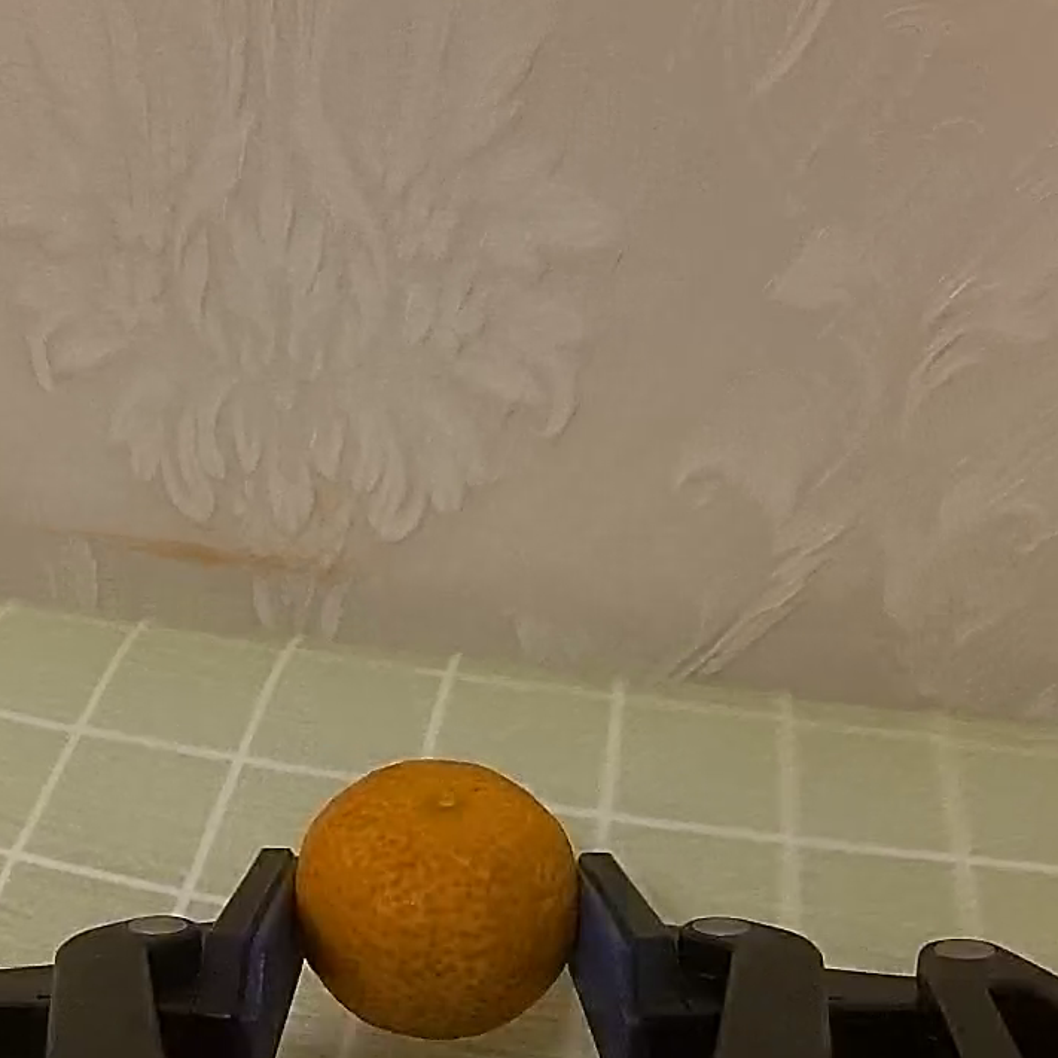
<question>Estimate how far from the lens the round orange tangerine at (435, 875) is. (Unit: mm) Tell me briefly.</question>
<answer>Somewhere near 120 millimetres.</answer>
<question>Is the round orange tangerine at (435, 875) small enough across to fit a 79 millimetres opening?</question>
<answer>Yes</answer>
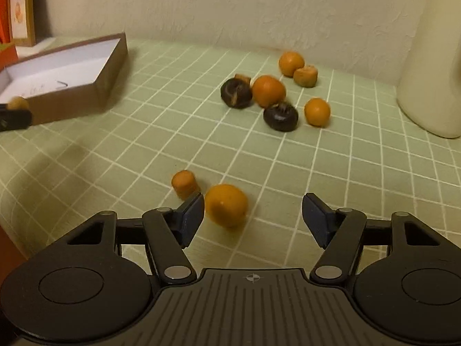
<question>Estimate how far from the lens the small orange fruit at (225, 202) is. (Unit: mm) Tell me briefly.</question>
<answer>Somewhere near 184 millimetres.</answer>
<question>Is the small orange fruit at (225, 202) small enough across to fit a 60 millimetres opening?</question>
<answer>Yes</answer>
